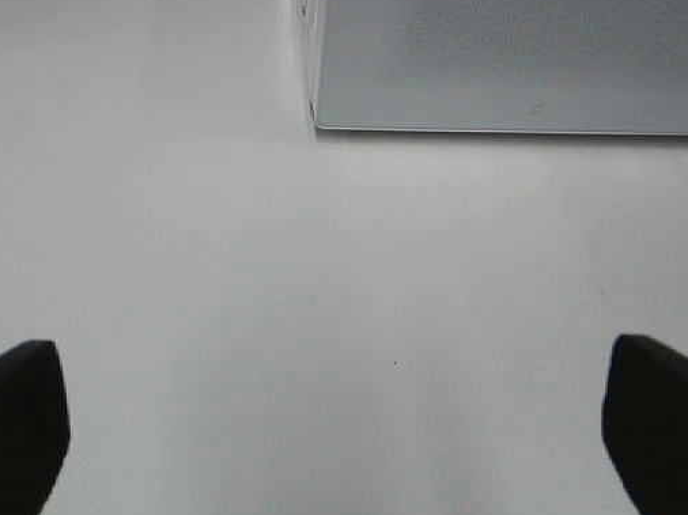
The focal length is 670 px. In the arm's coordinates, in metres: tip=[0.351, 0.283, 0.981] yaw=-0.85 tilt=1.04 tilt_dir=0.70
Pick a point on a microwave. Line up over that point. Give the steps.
Microwave: pixel (545, 23)
Where the gripper would land: below the image
Offset right in the image ~ 0.156 m
Offset up in the image ~ 0.347 m
Image right, in the arm's axes = (cos(yaw), sin(yaw)) = (cos(-0.85), sin(-0.85)) = (0.660, -0.751)
Image up, in the arm's axes = (-sin(yaw), cos(yaw)) = (0.751, 0.660)
Move = offset right * image right + offset up * image up = 0.156 * (0.660, -0.751) + 0.347 * (0.751, 0.660) = (0.364, 0.112) m
Goal = tip + move = (0.351, 0.283) + (0.364, 0.112) = (0.715, 0.395) m
Distance to move = sqrt(0.364**2 + 0.112**2) = 0.381 m
Already lined up (within 0.02 m)? 0.381 >= 0.02, so no
